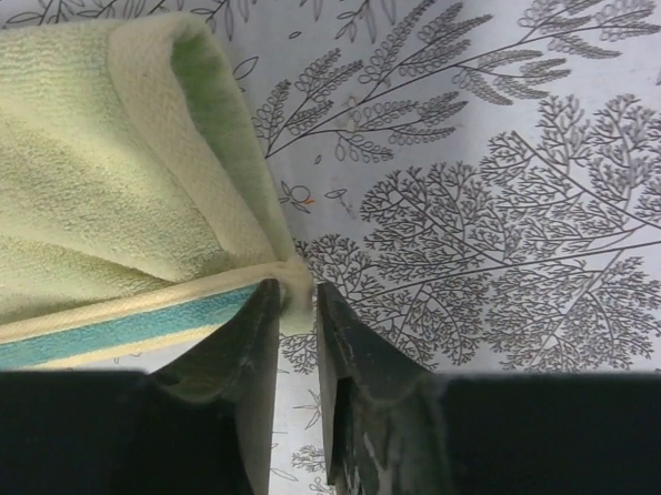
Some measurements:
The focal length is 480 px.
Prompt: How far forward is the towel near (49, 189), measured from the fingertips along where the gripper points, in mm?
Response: 15 millimeters.

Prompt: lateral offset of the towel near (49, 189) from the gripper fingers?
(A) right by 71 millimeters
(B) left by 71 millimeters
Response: B

